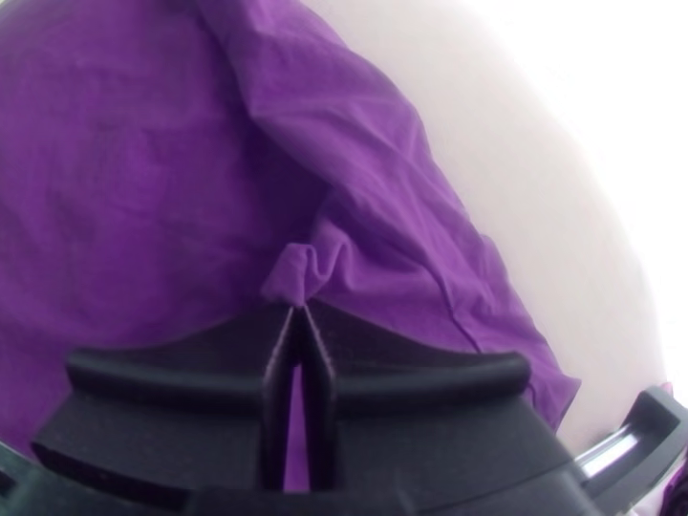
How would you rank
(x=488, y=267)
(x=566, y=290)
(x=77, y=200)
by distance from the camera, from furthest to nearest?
1. (x=566, y=290)
2. (x=488, y=267)
3. (x=77, y=200)

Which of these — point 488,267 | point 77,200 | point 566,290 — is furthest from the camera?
point 566,290

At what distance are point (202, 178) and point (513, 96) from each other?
0.243m

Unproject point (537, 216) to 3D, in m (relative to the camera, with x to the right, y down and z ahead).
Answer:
(0.139, -0.025, 0.204)

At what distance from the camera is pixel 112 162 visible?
12.1cm

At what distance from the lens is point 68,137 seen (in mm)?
115

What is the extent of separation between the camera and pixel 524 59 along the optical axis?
24.0cm

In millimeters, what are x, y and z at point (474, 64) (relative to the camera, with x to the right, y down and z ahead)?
(111, -149, 215)

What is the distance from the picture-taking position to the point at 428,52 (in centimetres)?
20.3

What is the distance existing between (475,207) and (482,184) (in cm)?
1.8

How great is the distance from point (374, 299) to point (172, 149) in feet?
0.374

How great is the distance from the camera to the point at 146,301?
0.125 meters

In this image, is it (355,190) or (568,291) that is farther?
(568,291)

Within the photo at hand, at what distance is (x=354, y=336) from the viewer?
0.068 metres

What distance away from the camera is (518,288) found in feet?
0.619

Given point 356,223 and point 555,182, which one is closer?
point 356,223

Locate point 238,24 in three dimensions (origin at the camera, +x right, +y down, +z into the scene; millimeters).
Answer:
(-49, -114, 124)

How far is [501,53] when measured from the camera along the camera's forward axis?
0.756ft

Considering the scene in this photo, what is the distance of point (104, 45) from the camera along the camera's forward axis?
12.3 cm

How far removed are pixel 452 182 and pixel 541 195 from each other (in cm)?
8.5

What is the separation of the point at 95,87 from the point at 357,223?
0.515 feet

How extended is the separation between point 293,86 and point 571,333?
248 millimetres

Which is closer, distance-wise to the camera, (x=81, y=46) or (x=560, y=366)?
(x=81, y=46)
